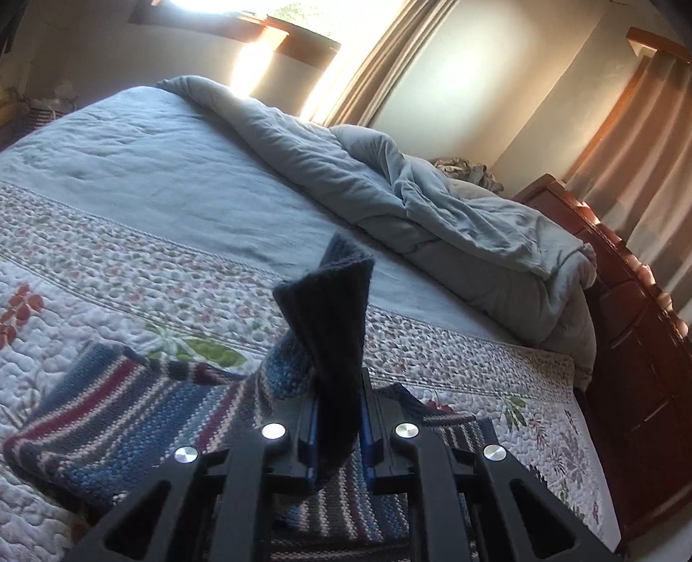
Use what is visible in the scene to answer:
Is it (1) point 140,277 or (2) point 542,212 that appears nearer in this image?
(1) point 140,277

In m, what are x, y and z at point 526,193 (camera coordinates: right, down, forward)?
(1.053, -0.529, 1.387)

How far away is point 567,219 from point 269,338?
4.991 ft

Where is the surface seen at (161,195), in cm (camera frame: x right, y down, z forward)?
(-35.4, -17.3, 45.9)

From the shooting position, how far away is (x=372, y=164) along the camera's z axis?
90.9 cm

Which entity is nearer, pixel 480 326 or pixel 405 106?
pixel 480 326

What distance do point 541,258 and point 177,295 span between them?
2.965 ft

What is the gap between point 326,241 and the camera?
630 mm

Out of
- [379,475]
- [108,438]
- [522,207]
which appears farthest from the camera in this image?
[522,207]

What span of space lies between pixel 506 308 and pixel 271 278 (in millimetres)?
620

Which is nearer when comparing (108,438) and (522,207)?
(108,438)

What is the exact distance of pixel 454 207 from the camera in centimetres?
76.8

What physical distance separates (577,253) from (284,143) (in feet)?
3.305

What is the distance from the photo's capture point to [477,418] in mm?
426

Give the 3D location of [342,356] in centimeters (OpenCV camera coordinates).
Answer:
(-0.1, 2.5, 9.3)

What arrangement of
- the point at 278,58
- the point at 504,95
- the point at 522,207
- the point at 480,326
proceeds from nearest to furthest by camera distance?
the point at 480,326 → the point at 522,207 → the point at 278,58 → the point at 504,95

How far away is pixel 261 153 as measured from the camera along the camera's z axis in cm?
76.3

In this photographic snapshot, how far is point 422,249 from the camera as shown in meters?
0.715

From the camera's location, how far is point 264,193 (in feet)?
2.150

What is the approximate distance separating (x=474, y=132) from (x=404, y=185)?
139.5cm

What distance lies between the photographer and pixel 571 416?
1.970 ft

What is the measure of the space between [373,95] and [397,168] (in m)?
0.833

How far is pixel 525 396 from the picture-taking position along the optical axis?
0.544 meters
